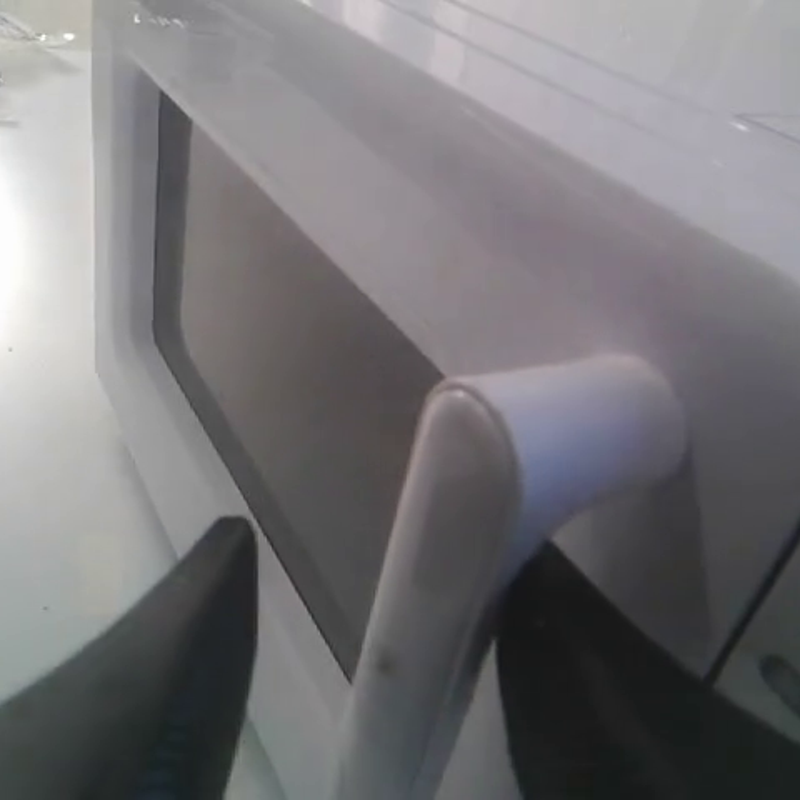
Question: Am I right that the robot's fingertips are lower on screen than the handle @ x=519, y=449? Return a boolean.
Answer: true

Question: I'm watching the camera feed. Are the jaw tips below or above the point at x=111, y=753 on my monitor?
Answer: above

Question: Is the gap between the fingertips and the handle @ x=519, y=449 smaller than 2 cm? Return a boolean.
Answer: false

